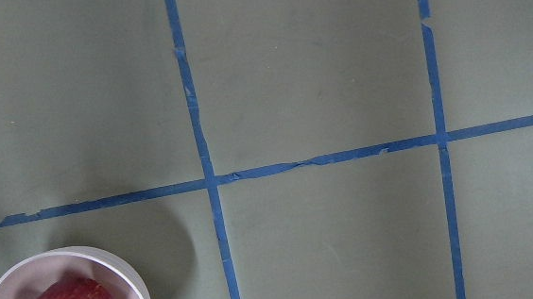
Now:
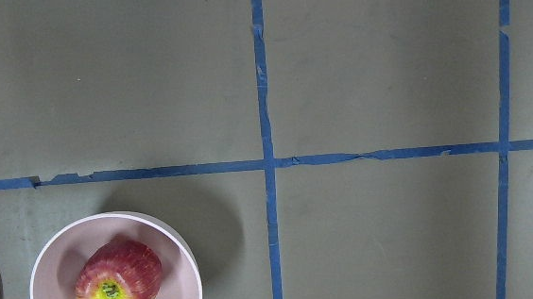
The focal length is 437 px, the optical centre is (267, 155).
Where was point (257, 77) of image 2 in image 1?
[187, 99]
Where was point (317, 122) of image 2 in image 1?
[252, 135]
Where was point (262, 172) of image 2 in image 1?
[205, 191]
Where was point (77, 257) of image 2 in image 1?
[32, 295]
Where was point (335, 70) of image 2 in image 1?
[263, 82]
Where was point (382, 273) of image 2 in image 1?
[337, 276]
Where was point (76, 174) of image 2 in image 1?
[23, 214]
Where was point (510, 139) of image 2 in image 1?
[447, 129]
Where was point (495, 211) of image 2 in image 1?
[442, 203]
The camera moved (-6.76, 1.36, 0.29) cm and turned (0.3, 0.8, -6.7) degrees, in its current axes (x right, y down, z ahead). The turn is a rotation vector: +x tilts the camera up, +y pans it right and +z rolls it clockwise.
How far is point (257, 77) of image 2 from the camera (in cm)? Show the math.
In image 1: (187, 99)
Lens distortion: small
Without the rotation = (187, 99) rotated by (-0.3, -0.8, 6.7) degrees = (188, 92)
Parallax in x = 188 - 257 = -69 px
Pixels from centre = 188 - 267 = -79 px
Depth = (focal length · move right - pixels from centre · move ahead) / parallax = (437 · (-6.76) - (-79) · 0.29) / (-69) = (-2954.12 - (-22.91)) / (-69) = -2931.21 / (-69) = 42.5 cm
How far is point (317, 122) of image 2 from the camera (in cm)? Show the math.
In image 1: (252, 135)
Lens distortion: small
Without the rotation = (252, 135) rotated by (-0.3, -0.8, 6.7) degrees = (248, 135)
Parallax in x = 248 - 317 = -69 px
Pixels from centre = 248 - 267 = -19 px
Depth = (focal length · move right - pixels from centre · move ahead) / parallax = (437 · (-6.76) - (-19) · 0.29) / (-69) = (-2954.12 - (-5.51)) / (-69) = -2948.61 / (-69) = 42.7 cm
